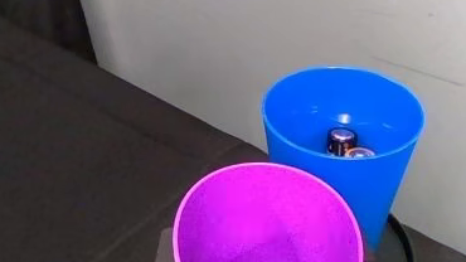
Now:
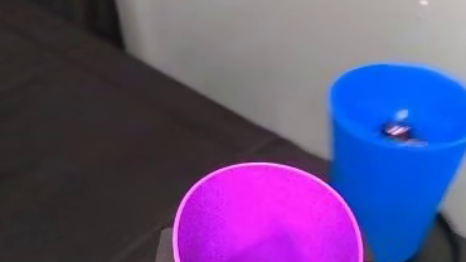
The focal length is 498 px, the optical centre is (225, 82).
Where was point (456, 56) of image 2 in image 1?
[424, 50]
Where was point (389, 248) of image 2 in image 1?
hidden
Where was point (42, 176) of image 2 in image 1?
out of view
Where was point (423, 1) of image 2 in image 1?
out of view
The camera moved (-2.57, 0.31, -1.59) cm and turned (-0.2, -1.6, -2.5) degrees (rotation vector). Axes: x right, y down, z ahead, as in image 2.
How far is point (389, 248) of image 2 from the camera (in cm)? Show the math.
Match in image 1: hidden, so can't triangulate
Estimated depth ≈ 22.9 cm
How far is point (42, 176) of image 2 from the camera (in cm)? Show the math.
Match in image 1: out of view, so can't triangulate
Estimated depth ≈ 42.7 cm
